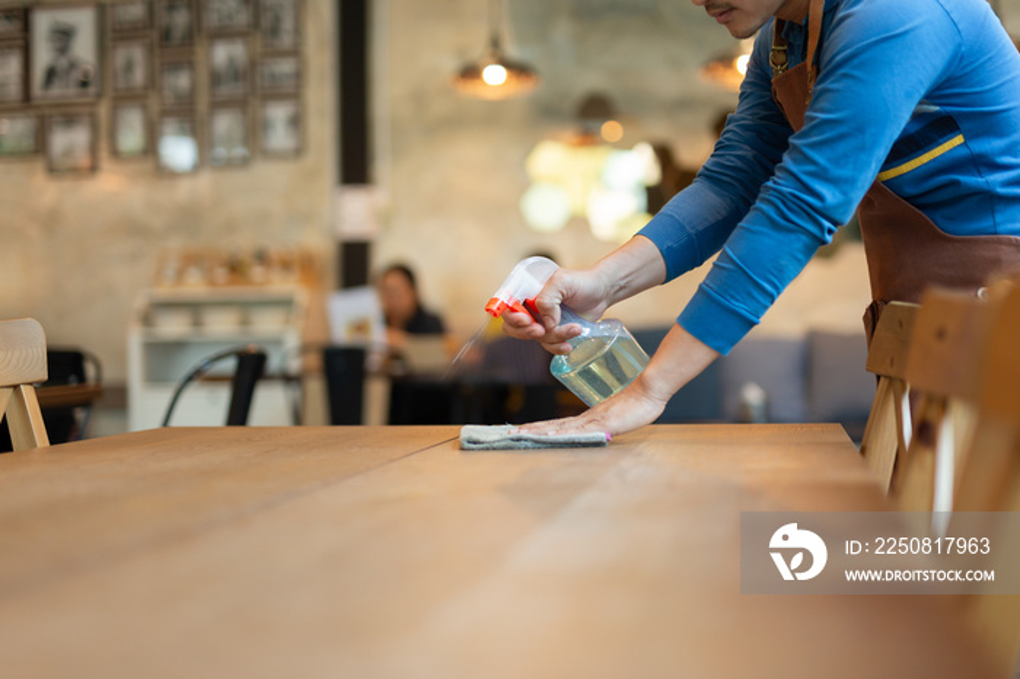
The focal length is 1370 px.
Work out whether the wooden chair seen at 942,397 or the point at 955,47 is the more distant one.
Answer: the point at 955,47
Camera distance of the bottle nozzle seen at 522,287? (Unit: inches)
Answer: 71.8 inches
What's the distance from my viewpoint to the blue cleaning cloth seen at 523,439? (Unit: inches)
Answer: 65.9 inches
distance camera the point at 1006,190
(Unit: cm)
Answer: 173.9 centimetres
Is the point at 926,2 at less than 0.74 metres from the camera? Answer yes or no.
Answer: no
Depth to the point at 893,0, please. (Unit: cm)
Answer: 162.6 centimetres
